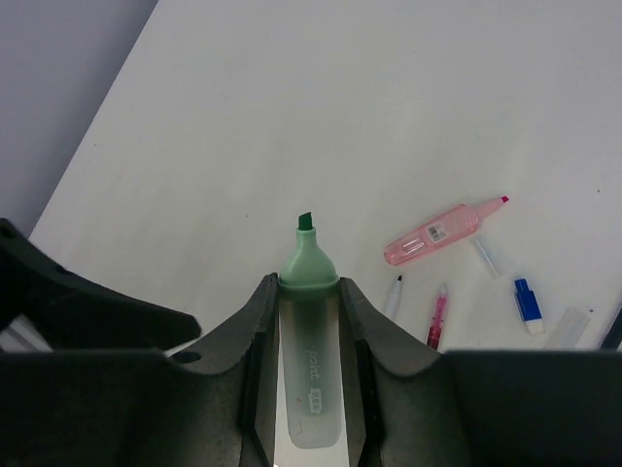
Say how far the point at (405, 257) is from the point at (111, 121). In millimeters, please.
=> 444
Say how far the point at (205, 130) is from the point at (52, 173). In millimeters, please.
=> 265
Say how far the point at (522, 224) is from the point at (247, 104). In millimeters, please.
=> 323
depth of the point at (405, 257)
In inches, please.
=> 13.4
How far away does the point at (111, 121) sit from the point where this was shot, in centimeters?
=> 52.2
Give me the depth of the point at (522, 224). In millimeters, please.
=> 323
